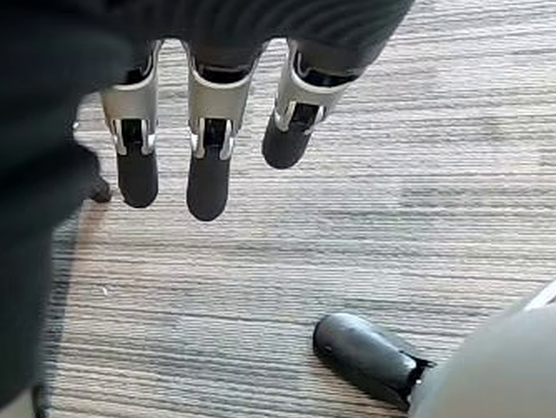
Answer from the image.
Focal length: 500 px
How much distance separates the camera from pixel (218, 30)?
Around 0.074 m.

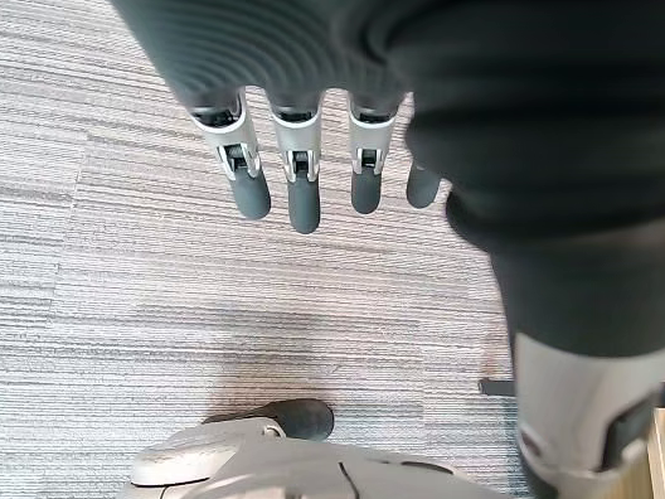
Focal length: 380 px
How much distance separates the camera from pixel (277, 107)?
Around 0.112 m.

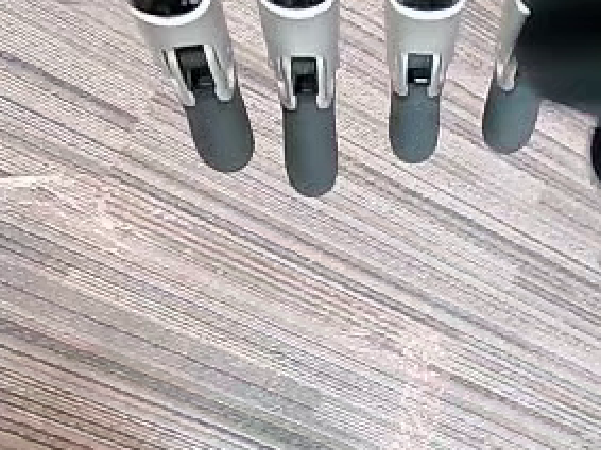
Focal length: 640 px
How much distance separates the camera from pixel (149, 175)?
Around 0.583 m.

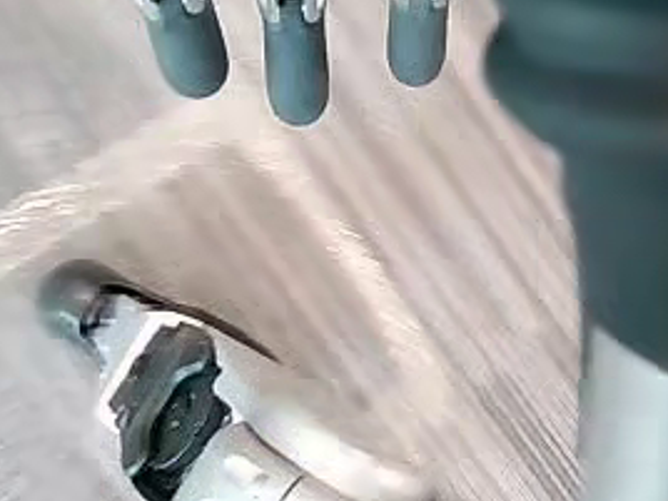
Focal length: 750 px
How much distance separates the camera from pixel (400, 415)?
Around 0.579 m.

